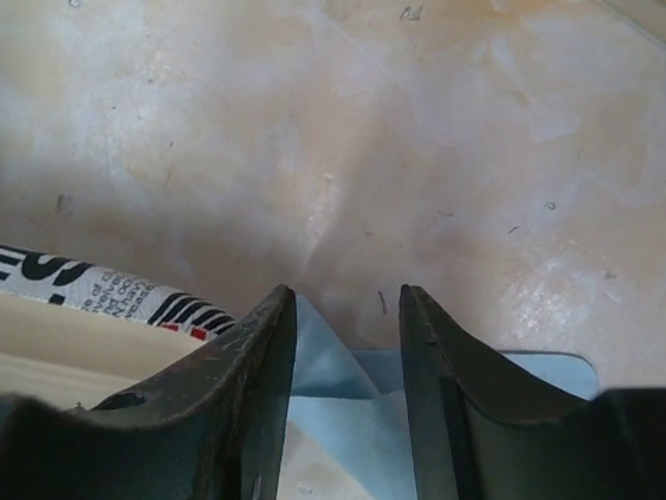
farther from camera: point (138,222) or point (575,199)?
Point (138,222) is the more distant one.

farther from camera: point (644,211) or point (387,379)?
Point (387,379) is the more distant one.

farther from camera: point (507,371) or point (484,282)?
Point (484,282) is the more distant one.

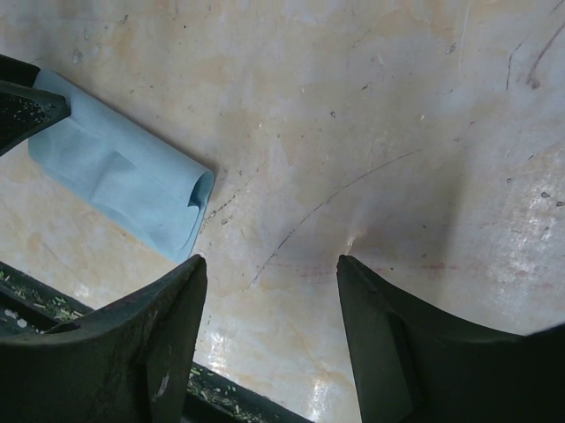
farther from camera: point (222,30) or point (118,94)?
Point (118,94) is the more distant one.

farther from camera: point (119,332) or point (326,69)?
Point (326,69) is the more distant one.

